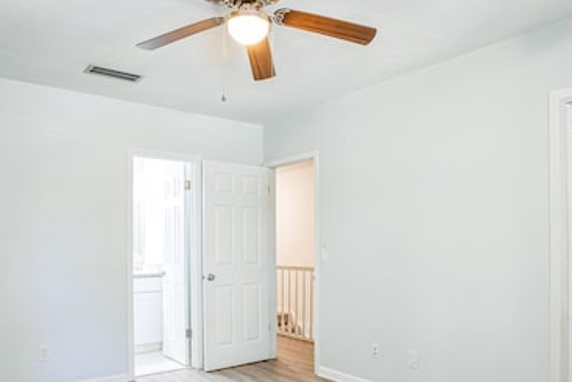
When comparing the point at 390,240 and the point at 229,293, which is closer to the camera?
the point at 390,240

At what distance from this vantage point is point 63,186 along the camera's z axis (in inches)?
162

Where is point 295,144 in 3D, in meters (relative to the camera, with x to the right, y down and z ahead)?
(0.10, -0.46, 4.91)

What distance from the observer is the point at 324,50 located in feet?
11.0

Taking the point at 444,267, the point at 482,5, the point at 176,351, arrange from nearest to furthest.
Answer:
1. the point at 482,5
2. the point at 444,267
3. the point at 176,351

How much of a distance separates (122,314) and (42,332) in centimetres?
66

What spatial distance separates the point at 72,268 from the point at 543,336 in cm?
370

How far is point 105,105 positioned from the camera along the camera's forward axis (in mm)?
4411

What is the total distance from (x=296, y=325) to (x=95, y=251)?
3.12 meters

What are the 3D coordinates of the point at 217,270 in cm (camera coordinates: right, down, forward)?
(-71, 84, 481)

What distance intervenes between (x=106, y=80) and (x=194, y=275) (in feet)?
6.64

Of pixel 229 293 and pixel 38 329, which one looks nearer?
pixel 38 329

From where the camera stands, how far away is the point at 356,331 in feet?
13.3

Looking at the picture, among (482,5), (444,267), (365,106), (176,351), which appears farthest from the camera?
(176,351)

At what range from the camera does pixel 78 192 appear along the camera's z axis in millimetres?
4184

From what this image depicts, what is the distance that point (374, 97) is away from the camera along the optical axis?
4.11m

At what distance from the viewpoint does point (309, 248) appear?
741 cm

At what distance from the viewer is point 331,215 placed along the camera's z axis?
4.44 metres

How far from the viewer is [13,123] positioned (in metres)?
3.96

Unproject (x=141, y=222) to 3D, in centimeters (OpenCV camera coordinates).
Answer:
(-196, 45, 638)

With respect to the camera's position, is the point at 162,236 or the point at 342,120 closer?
the point at 342,120

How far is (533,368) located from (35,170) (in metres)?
4.05

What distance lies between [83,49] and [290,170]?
462cm
